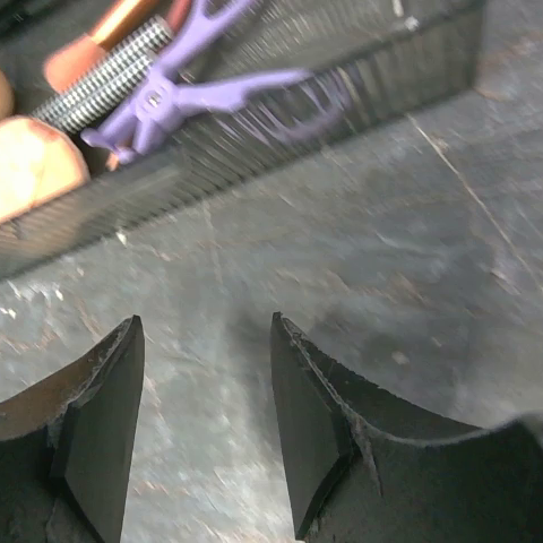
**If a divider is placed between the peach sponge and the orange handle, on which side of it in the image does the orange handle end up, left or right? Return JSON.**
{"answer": "right"}

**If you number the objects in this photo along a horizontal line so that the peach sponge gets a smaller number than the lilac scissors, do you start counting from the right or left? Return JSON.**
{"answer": "left"}

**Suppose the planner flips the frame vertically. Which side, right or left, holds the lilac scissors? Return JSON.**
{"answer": "left"}

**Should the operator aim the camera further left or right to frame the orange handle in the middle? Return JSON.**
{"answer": "left"}

